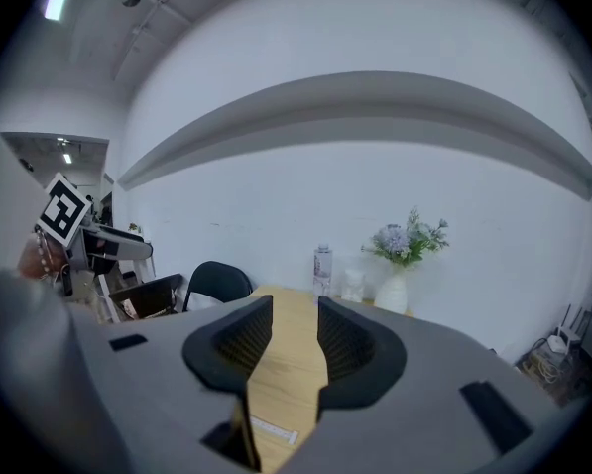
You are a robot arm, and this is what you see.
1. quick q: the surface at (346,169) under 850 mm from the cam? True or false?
True.
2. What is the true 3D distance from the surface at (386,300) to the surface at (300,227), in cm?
38.0
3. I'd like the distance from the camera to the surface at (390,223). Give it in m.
0.453
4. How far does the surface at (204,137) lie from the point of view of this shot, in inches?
25.9
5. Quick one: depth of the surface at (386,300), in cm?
38.6
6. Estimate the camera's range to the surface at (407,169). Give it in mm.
400
